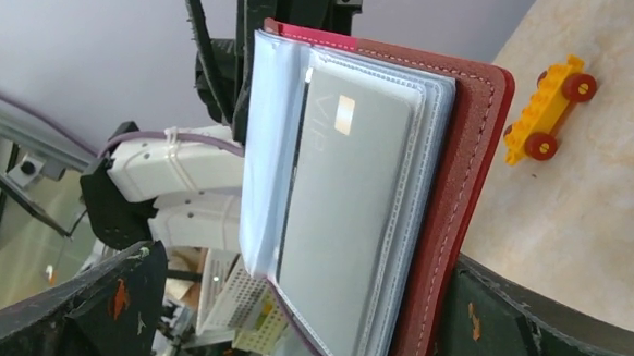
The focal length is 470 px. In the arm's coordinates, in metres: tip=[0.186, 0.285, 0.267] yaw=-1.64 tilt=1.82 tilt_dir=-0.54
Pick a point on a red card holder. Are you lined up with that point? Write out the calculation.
Red card holder: pixel (484, 80)
Where the gripper would land if lowered vertically: (300, 256)
Gap right in the image ≈ 0.070 m
Gap up in the image ≈ -0.038 m (as if seen from straight overhead; perspective puts the point's pixel above the landing spot)
Image right, in the arm's axes = (cos(yaw), sin(yaw)) = (cos(-1.64), sin(-1.64)) = (-0.069, -0.998)
Image up, in the arm's axes = (-sin(yaw), cos(yaw)) = (0.998, -0.069)
Move = gap right · image right + gap up · image up = 0.070 · (-0.069, -0.998) + (-0.038) · (0.998, -0.069) = (-0.043, -0.067) m
New position = tip + move = (0.186, 0.285) + (-0.043, -0.067) = (0.143, 0.218) m
Length of the move = √((-0.043)² + (-0.067)²) = 0.080 m
Lined up (within 0.02 m)? 0.080 ≥ 0.02, so no
